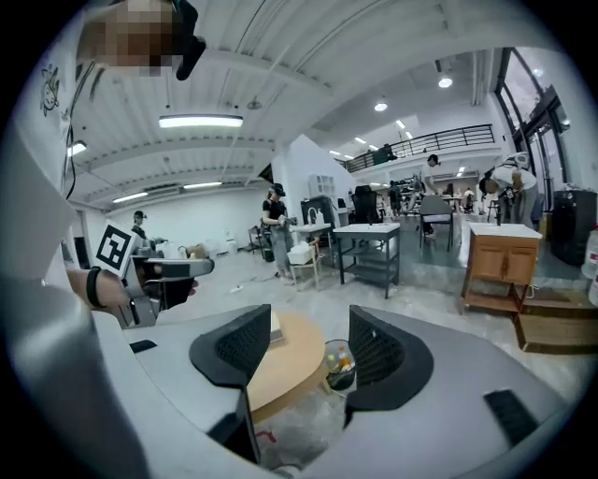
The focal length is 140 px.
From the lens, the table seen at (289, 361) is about 48 cm away.
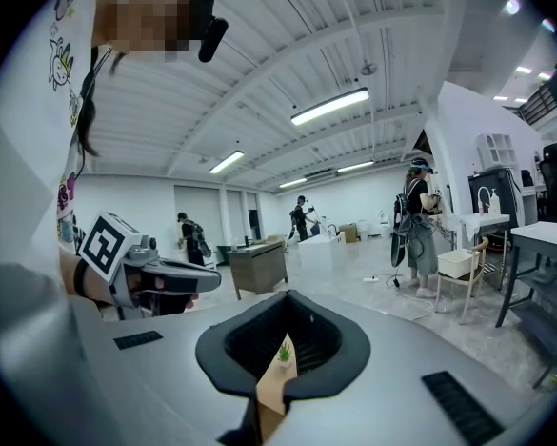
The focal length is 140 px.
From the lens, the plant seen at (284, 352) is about 46 cm away.
